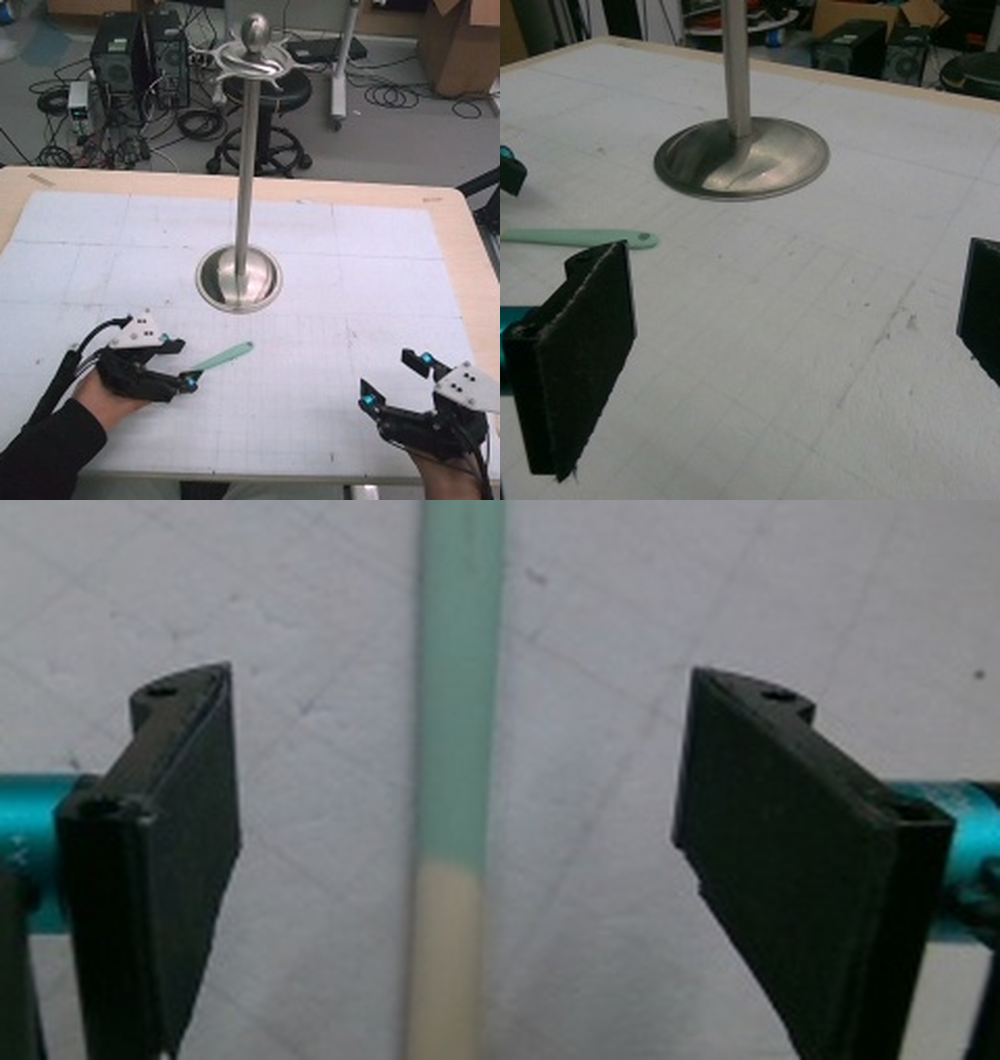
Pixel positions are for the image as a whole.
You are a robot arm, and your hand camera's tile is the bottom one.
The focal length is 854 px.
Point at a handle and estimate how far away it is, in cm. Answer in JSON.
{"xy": [461, 670], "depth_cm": 14.1}
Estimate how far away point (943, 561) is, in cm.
17.7
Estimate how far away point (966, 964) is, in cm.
11.1
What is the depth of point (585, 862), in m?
0.129
